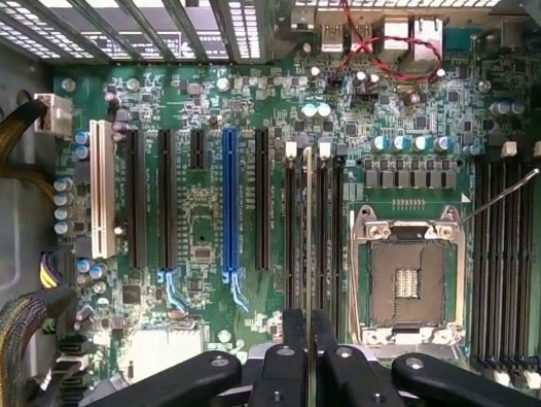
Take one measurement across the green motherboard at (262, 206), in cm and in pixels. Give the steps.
Real size ≈ 26.6 cm
Edge pixels: (69, 220), (475, 192)
Size in the image = √((475 − 69)² + (220 − 192)²) = 407 px
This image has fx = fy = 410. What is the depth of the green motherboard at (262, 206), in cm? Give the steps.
Depth = focal length × real size / size in the image = 410 × 26.6 / 407 = 26.8 cm
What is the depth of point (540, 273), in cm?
26.8
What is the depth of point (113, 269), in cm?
26.5
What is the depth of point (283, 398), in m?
0.086
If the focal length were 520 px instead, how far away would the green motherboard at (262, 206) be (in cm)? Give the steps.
Depth = focal length × real size / size in the image = 520 × 26.6 / 407 = 34.0 cm
